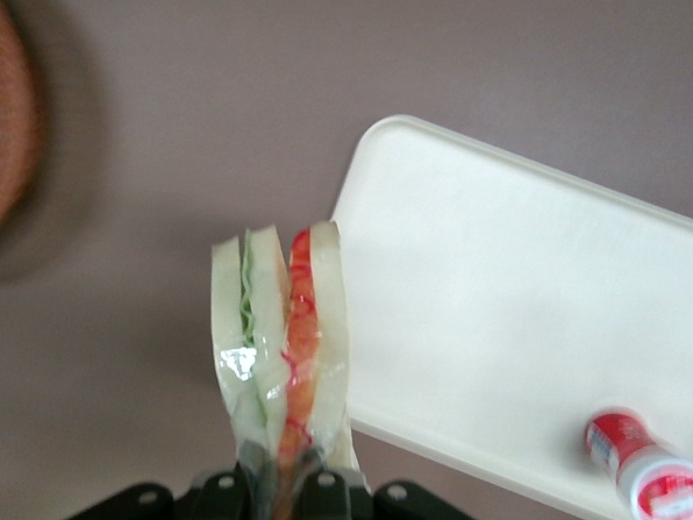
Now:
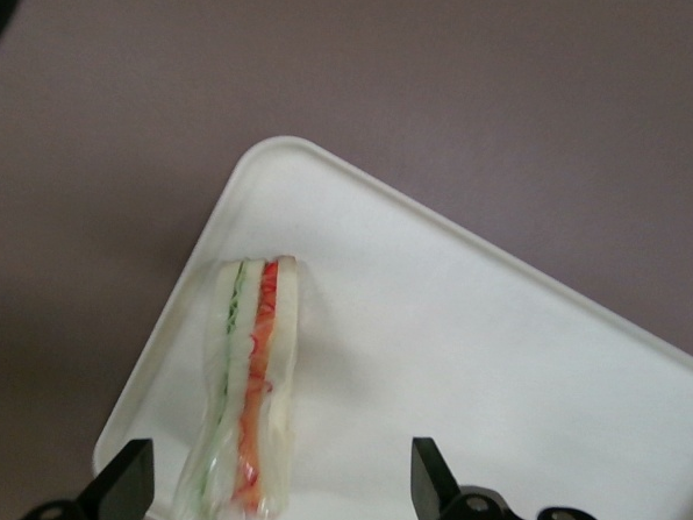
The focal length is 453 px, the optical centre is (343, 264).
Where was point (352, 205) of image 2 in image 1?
[447, 158]
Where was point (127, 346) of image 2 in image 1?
hidden
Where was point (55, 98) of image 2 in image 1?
[222, 117]
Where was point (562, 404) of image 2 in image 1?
[634, 289]
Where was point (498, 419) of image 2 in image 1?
[582, 307]
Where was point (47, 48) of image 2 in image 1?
[213, 82]
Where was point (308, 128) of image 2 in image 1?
[406, 106]
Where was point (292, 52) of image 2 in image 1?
[387, 52]
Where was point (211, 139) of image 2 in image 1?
[335, 127]
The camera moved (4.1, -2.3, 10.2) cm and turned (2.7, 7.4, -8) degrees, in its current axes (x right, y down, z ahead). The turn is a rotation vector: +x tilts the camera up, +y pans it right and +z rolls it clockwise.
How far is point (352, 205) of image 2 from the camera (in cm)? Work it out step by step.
Match in image 1: (447, 158)
Lens distortion: small
With the camera's turn undone = (447, 158) rotated by (-2.7, -7.4, 8) degrees = (398, 193)
Shift in x = 398 - 352 = 46 px
Pixels from centre = 398 - 343 = 55 px
Depth = (focal length * move right - pixels from centre * move ahead) / shift = (453 * 4.1 - 55 * 10.2) / 46 = (1857.3 - 561) / 46 = 1296.3 / 46 = 28.2 cm
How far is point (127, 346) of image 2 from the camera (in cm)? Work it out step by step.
Match in image 1: hidden, so can't triangulate
Depth: about 29.4 cm
